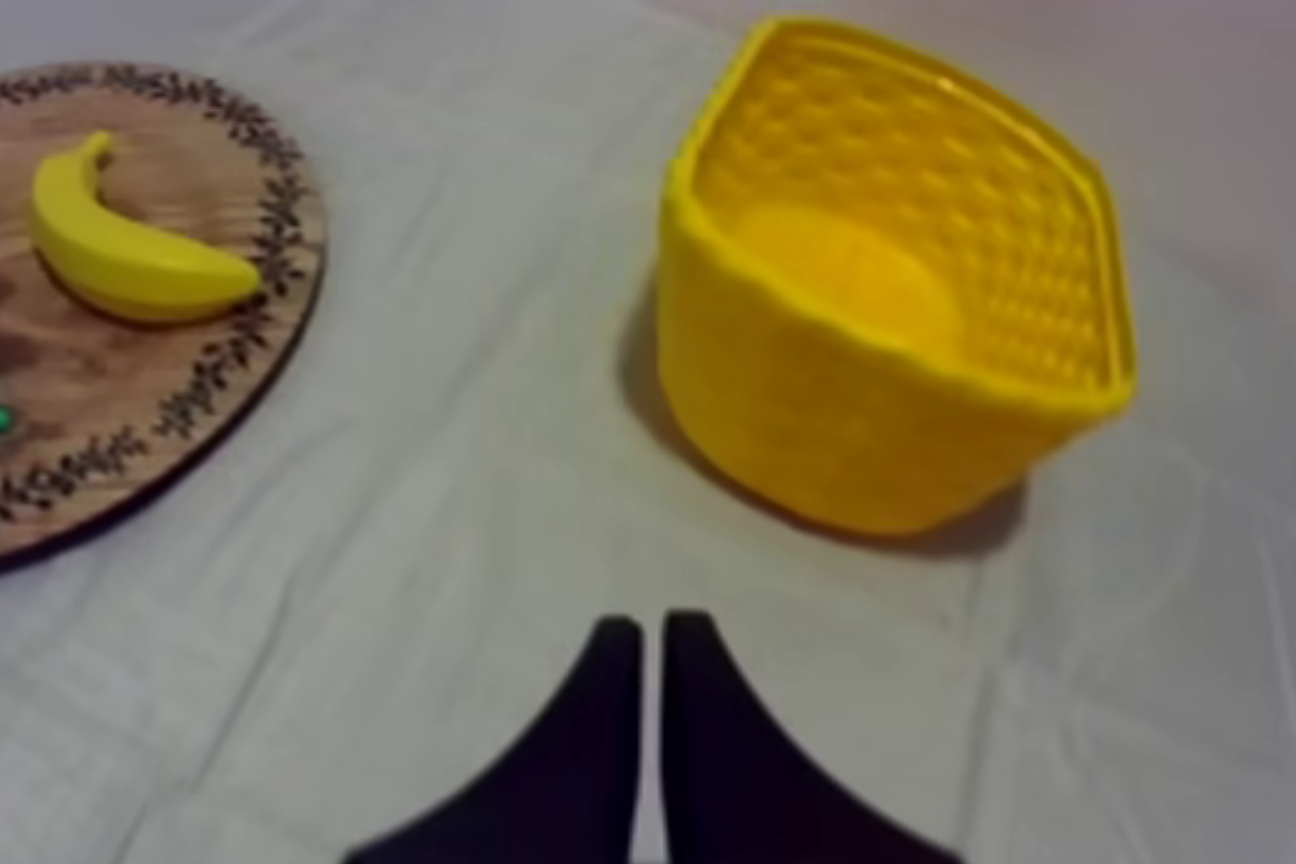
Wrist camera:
**To get the banana centred in the shot as soon as possible, should the camera turn right or left?
[A] left [B] right**
[A] left

**Which vertical rule-of-thirds line is the basket at pixel [872, 423] nearer to: left or right?
[A] left [B] right**
[B] right

**Which side edge of the image, left or right, would the banana reach if pushed sideways along the longest route out?
[A] right [B] left**
[A] right

